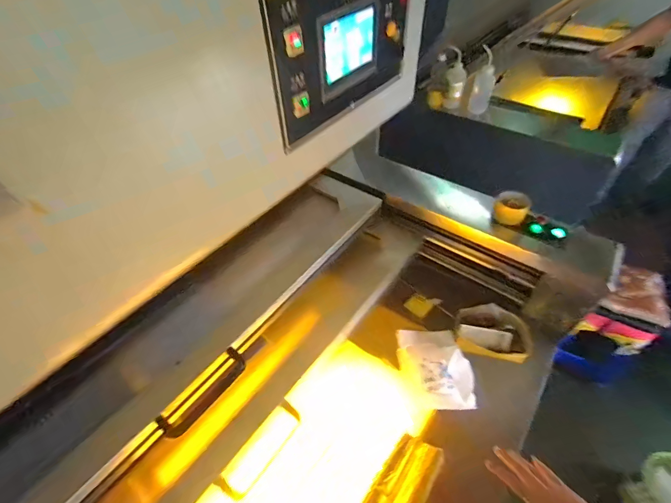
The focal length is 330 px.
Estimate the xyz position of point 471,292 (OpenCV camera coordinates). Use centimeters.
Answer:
(41.6, 12.4, 101.2)

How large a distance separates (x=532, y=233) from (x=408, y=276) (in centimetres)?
36.9

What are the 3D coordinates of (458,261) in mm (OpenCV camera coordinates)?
(373, 31, 1005)

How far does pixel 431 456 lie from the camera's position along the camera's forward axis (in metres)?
0.674

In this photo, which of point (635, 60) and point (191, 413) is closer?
point (191, 413)

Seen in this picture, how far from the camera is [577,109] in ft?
7.116

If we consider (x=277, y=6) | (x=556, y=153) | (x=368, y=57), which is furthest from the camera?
(x=556, y=153)

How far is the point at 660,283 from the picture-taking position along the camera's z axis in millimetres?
1325

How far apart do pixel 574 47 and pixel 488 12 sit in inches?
38.94

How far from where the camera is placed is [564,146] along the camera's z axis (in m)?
1.264

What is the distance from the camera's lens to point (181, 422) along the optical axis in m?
0.630

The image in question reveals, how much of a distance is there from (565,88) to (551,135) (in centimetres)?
128.3

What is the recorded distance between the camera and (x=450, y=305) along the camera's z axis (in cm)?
103.8

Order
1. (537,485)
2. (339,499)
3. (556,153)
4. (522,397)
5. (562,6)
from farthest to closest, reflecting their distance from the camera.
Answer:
1. (562,6)
2. (556,153)
3. (522,397)
4. (339,499)
5. (537,485)

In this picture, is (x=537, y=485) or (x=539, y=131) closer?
(x=537, y=485)

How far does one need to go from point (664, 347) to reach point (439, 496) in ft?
4.799

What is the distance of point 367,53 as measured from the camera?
2.216 feet

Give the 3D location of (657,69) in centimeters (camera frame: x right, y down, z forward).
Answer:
(166.7, -94.6, 172.1)

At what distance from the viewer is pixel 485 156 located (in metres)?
1.449

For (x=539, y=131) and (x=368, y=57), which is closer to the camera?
(x=368, y=57)

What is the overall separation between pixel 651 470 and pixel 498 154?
51.03 inches

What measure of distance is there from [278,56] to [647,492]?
173.7 cm

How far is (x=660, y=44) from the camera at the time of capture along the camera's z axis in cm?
169.2
